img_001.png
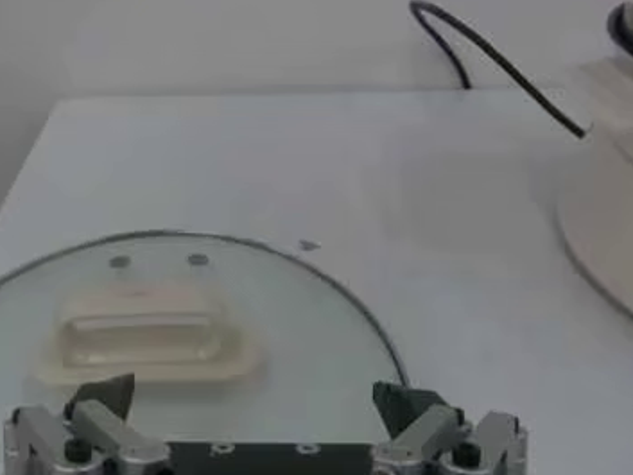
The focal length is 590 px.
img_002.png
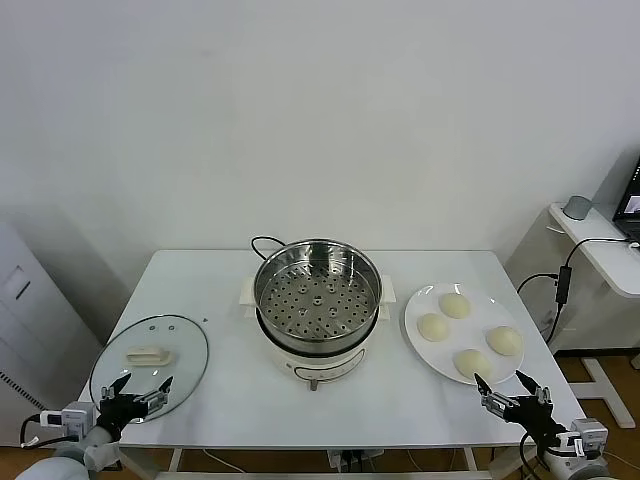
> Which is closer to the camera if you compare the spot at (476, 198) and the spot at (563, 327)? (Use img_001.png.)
The spot at (563, 327)
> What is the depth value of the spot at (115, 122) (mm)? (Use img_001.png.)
558 mm
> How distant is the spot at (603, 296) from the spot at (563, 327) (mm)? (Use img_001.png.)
45 mm
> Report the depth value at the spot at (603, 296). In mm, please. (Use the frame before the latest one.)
411 mm
